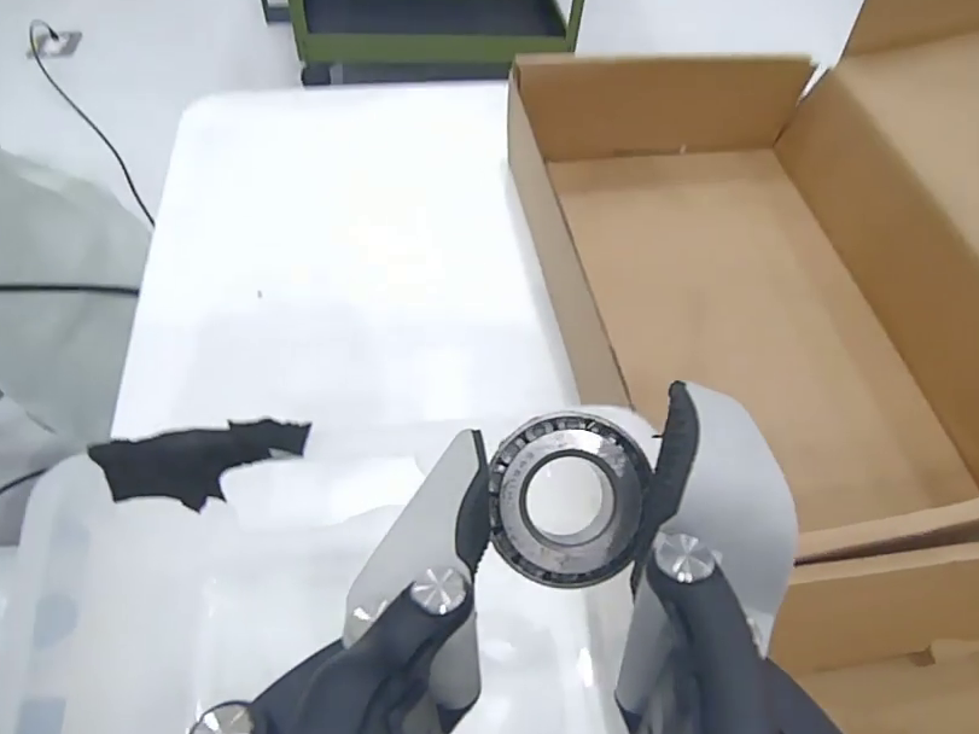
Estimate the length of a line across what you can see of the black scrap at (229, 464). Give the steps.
Real span ≈ 6.1 cm
Edge pixels: (108, 483), (302, 453)
Apparent span = √((302 − 108)² + (483 − 453)²) = 196 px
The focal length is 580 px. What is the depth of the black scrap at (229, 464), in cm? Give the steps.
Distance = focal length × real span / apparent span = 580 × 6.1 / 196 = 18.1 cm
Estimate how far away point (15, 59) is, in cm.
126.9
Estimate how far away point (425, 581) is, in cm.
8.7
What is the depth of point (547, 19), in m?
1.321
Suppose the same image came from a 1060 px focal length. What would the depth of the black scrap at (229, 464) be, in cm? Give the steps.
Distance = focal length × real span / apparent span = 1060 × 6.1 / 196 = 33.0 cm
